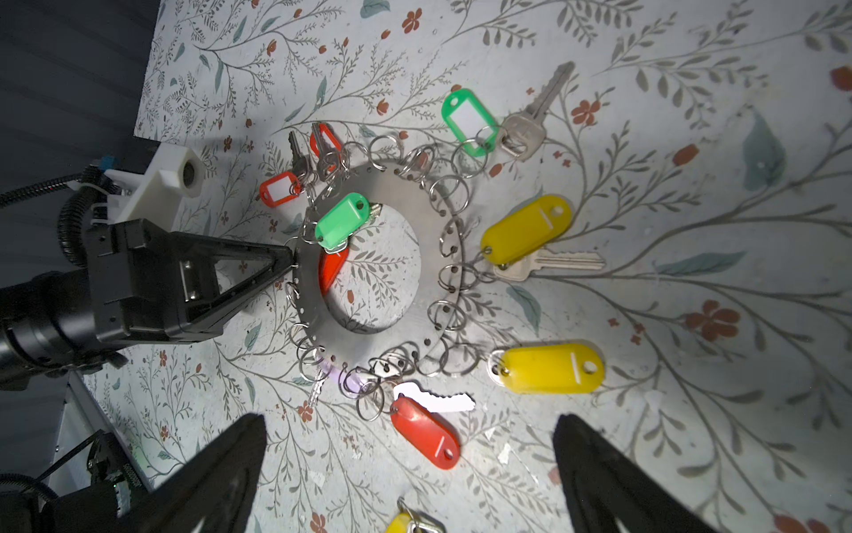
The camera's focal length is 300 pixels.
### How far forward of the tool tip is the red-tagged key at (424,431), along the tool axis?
5.5 cm along the approach axis.

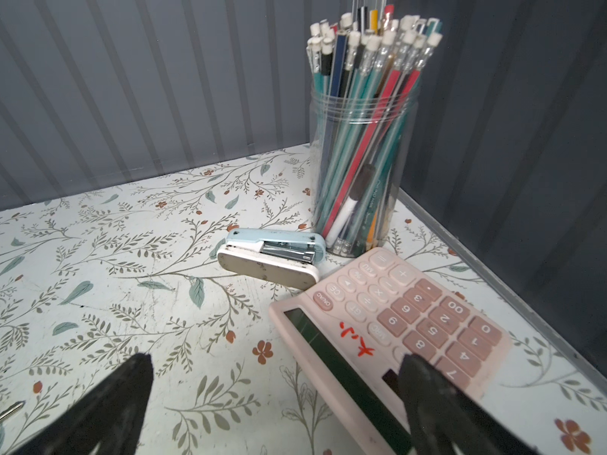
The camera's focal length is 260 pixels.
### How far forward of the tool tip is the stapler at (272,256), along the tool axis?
14.4 cm along the approach axis.

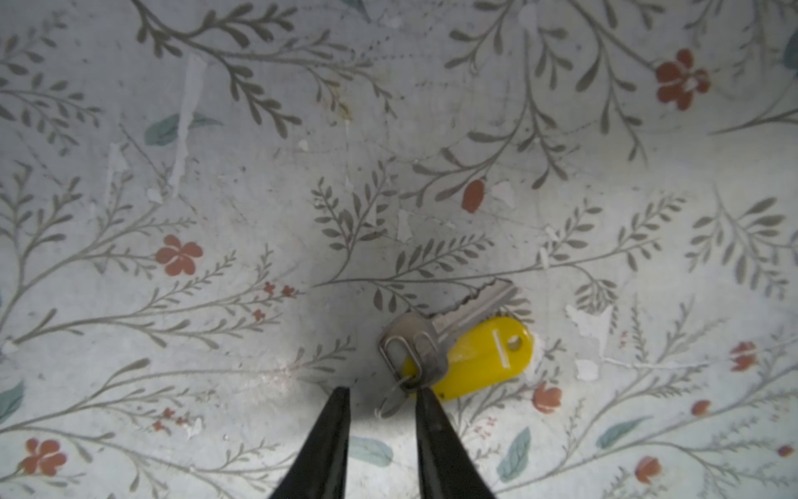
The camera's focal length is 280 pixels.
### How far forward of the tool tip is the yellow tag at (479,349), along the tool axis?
1.4 cm along the approach axis.

